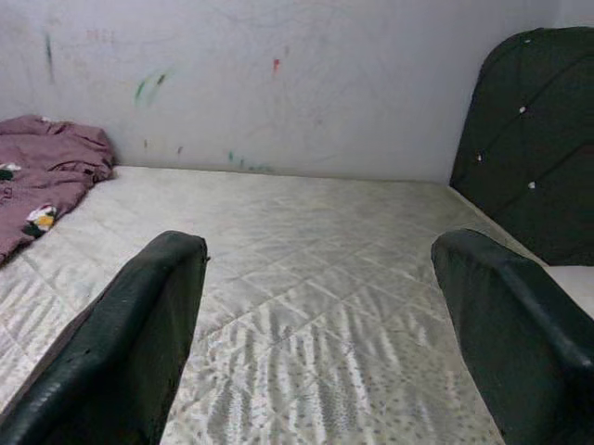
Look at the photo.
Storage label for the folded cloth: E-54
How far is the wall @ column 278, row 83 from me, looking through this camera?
127.4cm

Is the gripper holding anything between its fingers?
No, there is nothing between the gripper's fingers.

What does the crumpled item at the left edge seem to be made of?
Fabric

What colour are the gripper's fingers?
Black

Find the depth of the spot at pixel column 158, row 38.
119.7cm

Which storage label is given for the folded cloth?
E-54

